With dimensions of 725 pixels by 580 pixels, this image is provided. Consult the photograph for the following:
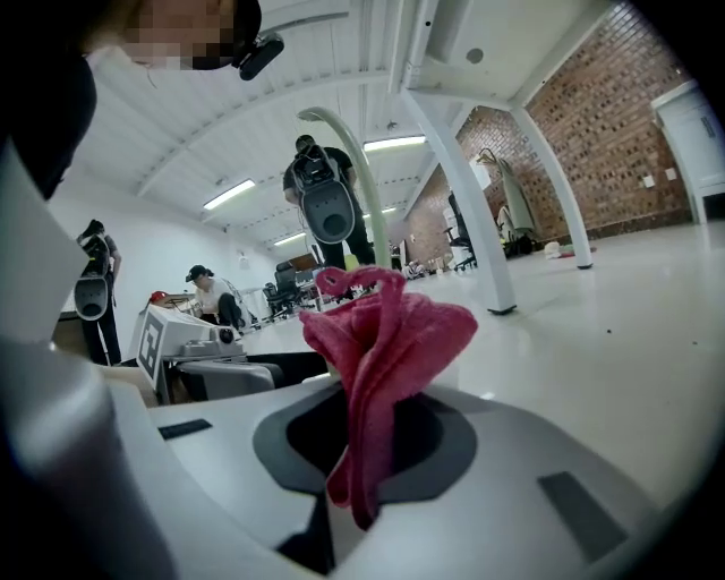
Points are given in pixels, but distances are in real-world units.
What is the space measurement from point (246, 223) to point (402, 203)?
5.408m

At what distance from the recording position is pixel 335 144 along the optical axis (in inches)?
105.96

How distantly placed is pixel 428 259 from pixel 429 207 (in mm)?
1807

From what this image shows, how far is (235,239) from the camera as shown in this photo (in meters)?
4.206

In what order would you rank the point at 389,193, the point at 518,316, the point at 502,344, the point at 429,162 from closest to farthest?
the point at 502,344 < the point at 518,316 < the point at 429,162 < the point at 389,193

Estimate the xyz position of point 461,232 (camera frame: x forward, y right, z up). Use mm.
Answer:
(2072, 1283, 770)

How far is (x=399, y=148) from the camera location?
3.140m

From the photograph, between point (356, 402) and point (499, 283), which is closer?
point (356, 402)

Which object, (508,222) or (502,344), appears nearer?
(502,344)

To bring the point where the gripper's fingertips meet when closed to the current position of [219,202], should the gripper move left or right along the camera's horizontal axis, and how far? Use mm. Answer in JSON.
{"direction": "left", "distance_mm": 2875}

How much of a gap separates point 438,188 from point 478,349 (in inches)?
182.22

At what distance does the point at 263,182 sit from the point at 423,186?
166.26 inches

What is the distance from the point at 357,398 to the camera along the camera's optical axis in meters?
0.079

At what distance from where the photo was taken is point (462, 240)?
6.931 ft

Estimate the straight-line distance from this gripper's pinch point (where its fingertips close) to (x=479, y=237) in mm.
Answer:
394

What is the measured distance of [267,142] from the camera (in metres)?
2.108

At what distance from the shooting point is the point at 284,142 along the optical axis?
88.65 inches

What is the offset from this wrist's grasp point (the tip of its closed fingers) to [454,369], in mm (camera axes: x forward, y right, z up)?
(121, 140, -69)

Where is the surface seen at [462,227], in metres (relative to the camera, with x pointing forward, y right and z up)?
(2.047, 1.293, 0.844)

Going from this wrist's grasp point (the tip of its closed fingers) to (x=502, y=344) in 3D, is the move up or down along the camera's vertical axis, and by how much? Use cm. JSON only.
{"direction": "down", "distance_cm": 3.8}

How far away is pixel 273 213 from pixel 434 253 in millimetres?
5036

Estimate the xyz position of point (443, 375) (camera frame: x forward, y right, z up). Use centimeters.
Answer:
(22.5, 11.4, -12.8)

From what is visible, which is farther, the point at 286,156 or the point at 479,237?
the point at 286,156

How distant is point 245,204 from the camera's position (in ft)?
11.331

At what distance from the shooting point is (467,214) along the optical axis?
35.5cm

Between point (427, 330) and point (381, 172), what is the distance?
502.3 cm

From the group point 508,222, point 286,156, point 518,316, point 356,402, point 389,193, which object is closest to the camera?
point 356,402
